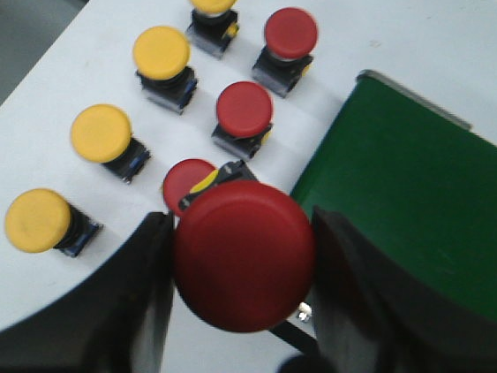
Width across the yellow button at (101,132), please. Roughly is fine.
The yellow button at (101,132): about 4 centimeters.
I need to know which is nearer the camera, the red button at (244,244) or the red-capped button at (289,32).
That's the red button.
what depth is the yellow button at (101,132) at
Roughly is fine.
Depth: 28 centimeters.
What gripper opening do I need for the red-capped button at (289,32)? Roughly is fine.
Somewhere near 4 centimeters.
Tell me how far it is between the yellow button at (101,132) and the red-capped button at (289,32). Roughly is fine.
~14 centimeters
